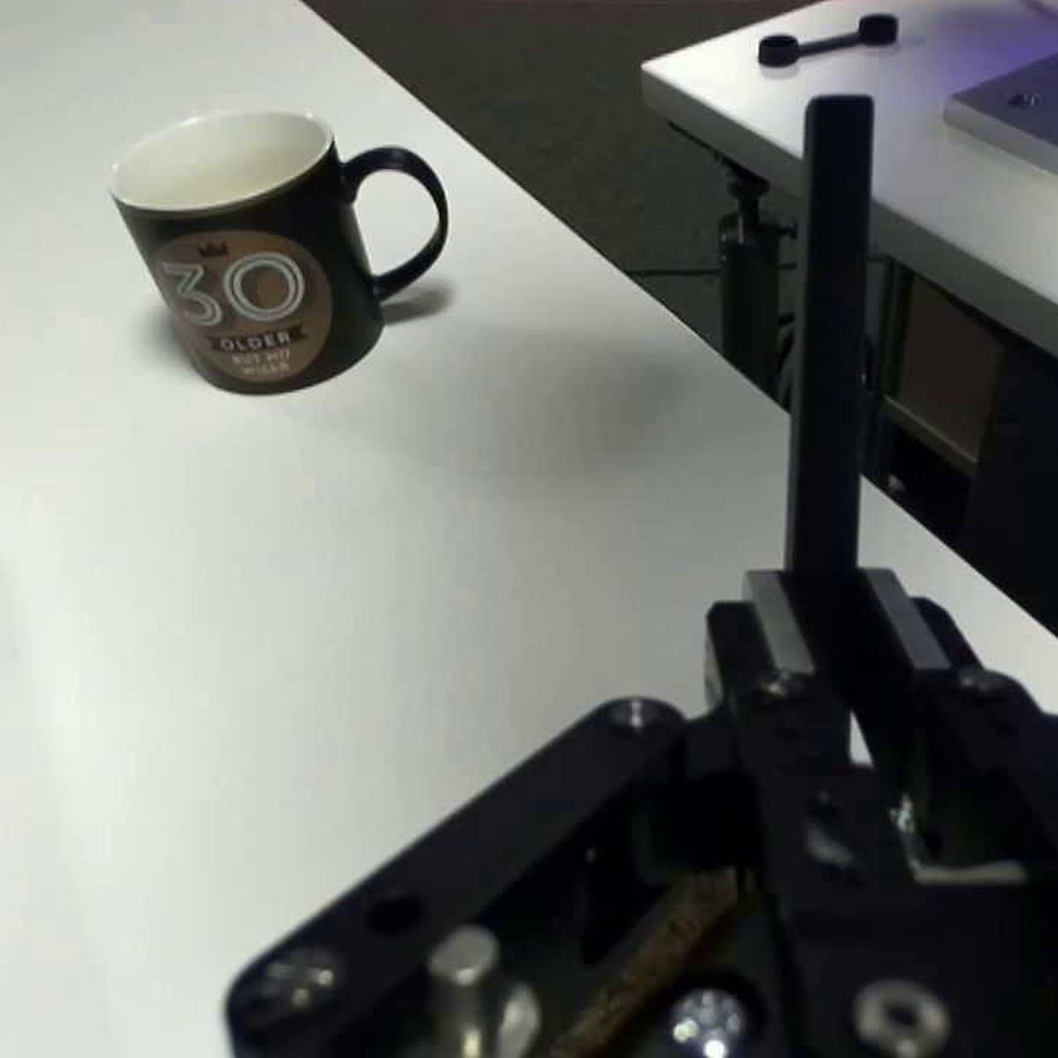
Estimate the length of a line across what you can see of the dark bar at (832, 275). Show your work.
Actual size: about 7.8 cm
Opposite edges: (821, 577), (840, 95)
Size in pixels = sqrt((840 - 821)^2 + (577 - 95)^2) = 482 px
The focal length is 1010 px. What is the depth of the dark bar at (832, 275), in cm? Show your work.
Distance from the camera = focal length * actual size / size in pixels = 1010 * 7.8 / 482 = 16.3 cm
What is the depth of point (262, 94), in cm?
67.2
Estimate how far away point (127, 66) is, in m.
0.73
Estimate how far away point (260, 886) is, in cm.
28.1
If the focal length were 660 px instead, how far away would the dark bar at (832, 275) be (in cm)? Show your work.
Distance from the camera = focal length * actual size / size in pixels = 660 * 7.8 / 482 = 10.7 cm
